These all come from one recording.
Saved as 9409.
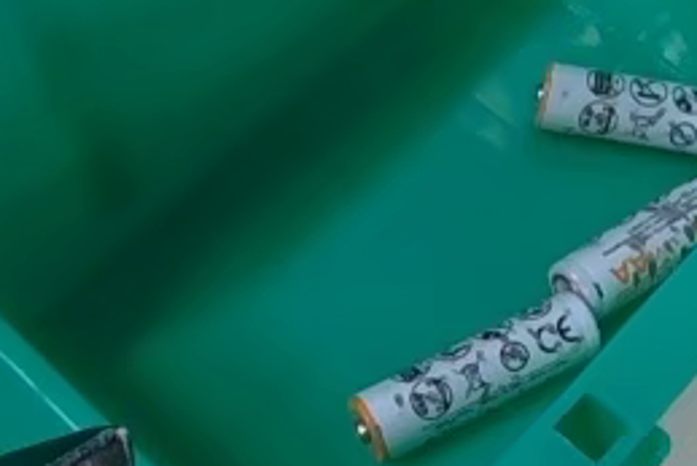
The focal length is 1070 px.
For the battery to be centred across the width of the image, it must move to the left.
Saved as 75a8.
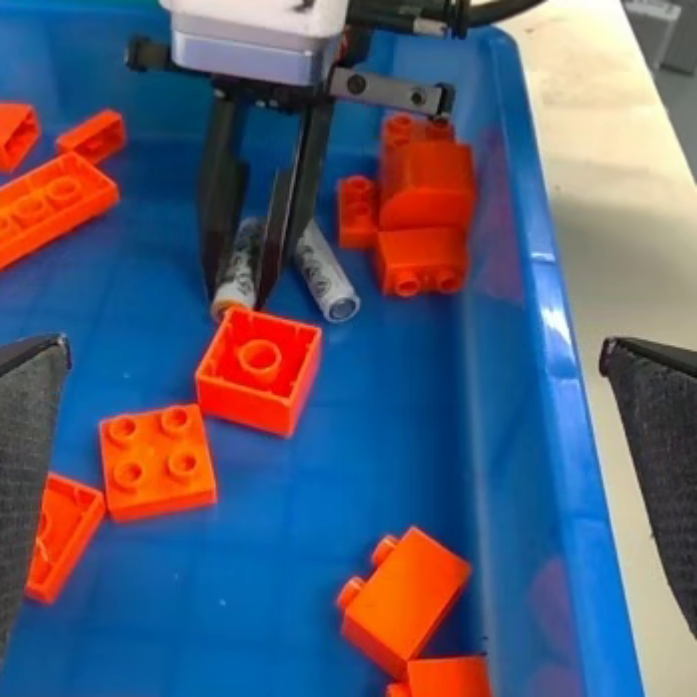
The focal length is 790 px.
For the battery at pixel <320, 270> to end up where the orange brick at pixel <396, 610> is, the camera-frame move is 0.01 meters right, 0.09 meters down and 0.08 meters back.
